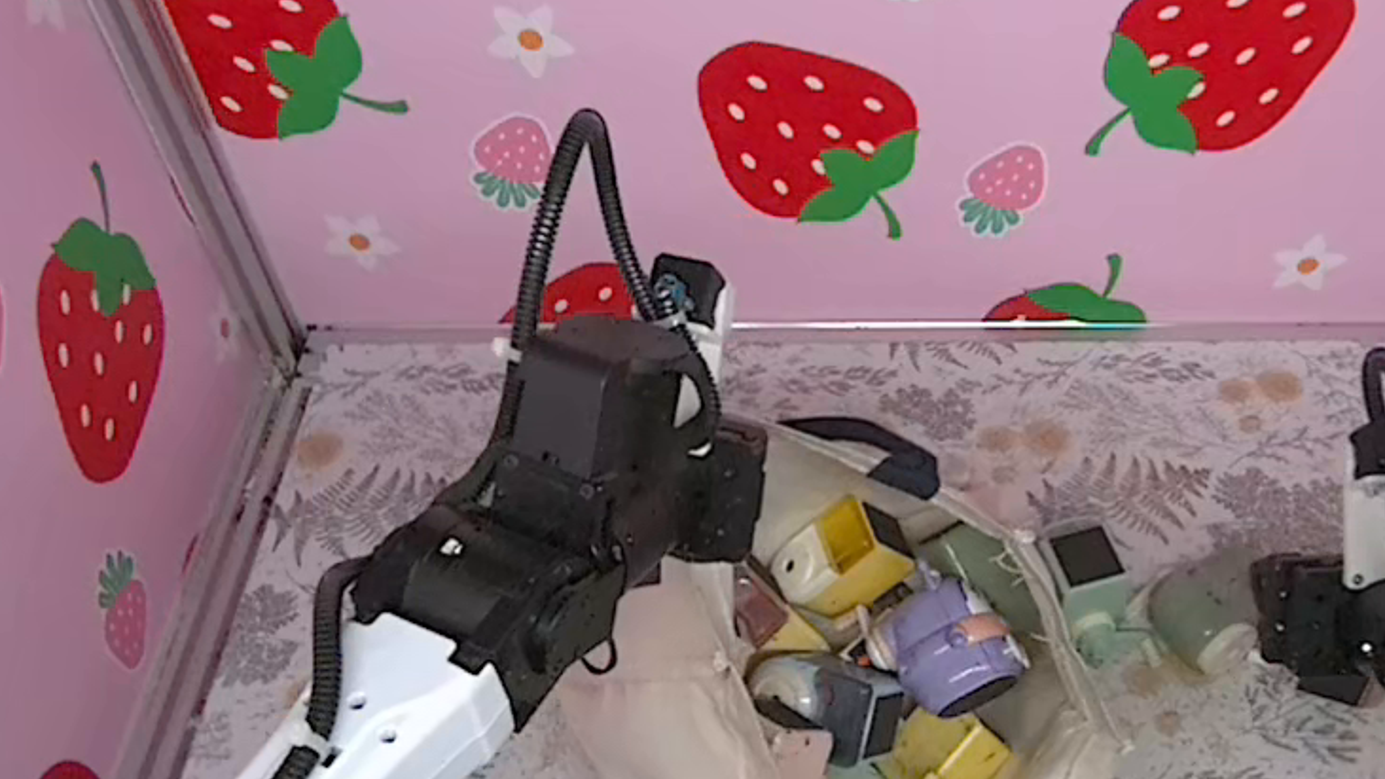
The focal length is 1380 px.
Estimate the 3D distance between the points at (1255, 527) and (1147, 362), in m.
0.194
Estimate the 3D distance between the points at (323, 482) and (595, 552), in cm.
65.6
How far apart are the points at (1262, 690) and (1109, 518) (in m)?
0.184
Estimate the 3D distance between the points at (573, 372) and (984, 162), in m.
0.663
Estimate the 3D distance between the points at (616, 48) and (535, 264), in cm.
56.6
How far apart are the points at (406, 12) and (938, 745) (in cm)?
66.6
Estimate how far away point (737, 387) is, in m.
1.205
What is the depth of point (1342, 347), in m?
1.232
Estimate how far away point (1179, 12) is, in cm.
104.5
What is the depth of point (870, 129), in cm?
112.1
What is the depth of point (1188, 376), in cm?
121.1
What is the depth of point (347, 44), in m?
1.049
